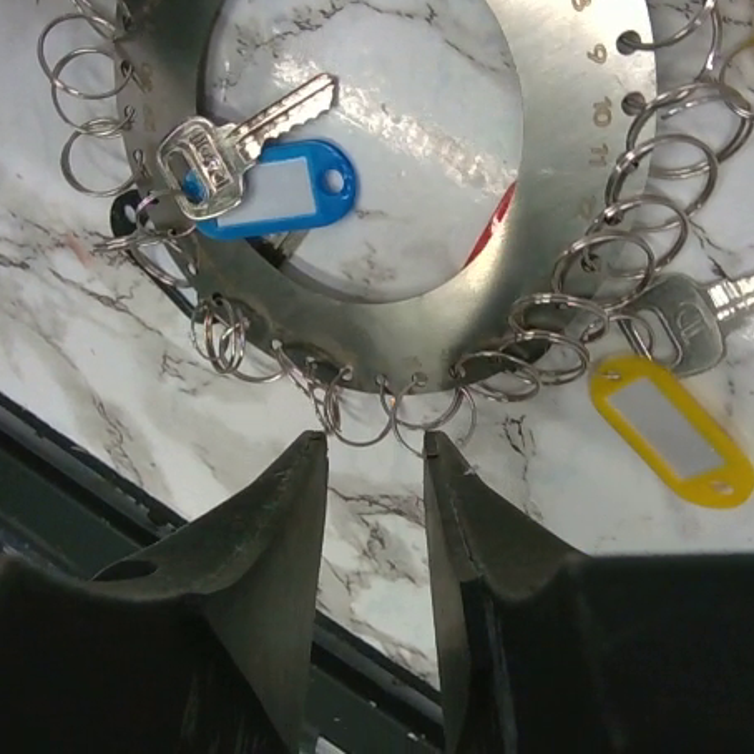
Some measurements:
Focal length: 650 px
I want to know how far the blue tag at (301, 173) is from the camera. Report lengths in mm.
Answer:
169 millimetres.
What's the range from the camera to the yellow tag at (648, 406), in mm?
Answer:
163 millimetres.
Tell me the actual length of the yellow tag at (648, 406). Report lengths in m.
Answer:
0.05 metres.
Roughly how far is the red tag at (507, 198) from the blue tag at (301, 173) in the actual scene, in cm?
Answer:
5 centimetres.
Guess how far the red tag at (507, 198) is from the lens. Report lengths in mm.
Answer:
154 millimetres.
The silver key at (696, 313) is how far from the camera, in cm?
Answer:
15 centimetres.
